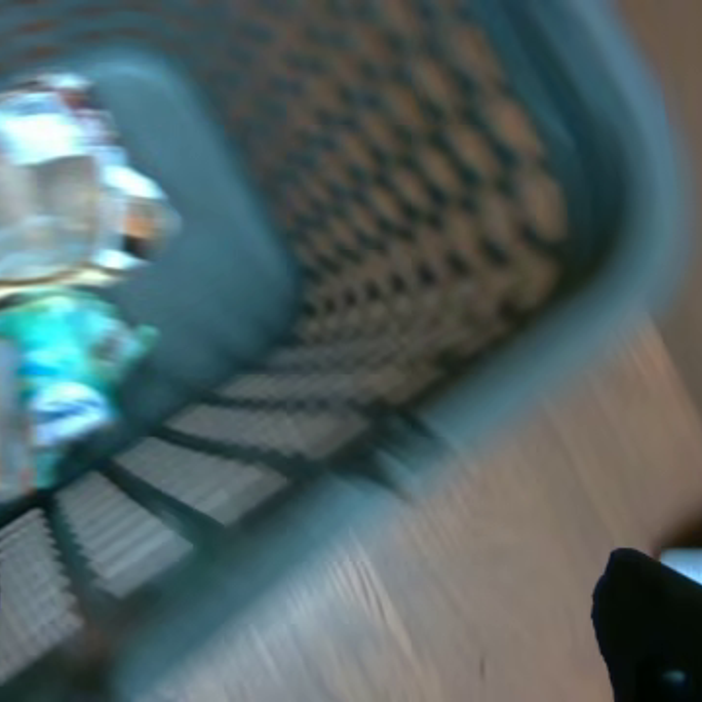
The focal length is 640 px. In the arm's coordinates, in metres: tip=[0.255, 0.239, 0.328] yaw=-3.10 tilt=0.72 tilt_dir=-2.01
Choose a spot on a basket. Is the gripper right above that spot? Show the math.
Basket: at (406, 153)
Going straight down, the gripper lands at: (113, 500)
Error right in the picture ≈ 0.123 m
Error up in the picture ≈ 0.165 m
Picture right, in the arm's axes = (cos(yaw), sin(yaw)) = (cos(-3.10), sin(-3.10)) = (-0.999, -0.042)
Picture up, in the arm's axes = (-sin(yaw), cos(yaw)) = (0.042, -0.999)
Move = error right × picture right + error up × picture up = 0.123 × (-0.999, -0.042) + 0.165 × (0.042, -0.999) = (-0.116, -0.170) m
Target = tip + move = (0.255, 0.239) + (-0.116, -0.170) = (0.139, 0.069) m
Distance to move = √((-0.116)² + (-0.170)²) = 0.206 m
Lined up (within 0.02 m)? 0.206 ≥ 0.02, so no
